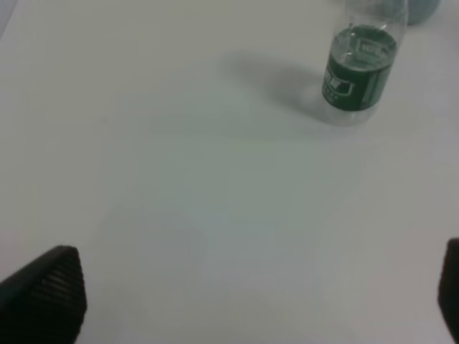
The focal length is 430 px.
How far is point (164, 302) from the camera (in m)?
0.303
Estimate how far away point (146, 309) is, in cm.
30.0
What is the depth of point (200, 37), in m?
0.496
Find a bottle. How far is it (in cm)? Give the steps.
Position in the image: (371, 25)
Endpoints: (331, 51), (390, 67)
Span in pixels = sqrt((390 - 331)^2 + (67 - 51)^2) = 61 px
Real span: about 5.0 cm
Distance from the camera = focal length * real span / span in pixels = 430 * 5.0 / 61 = 35.2 cm
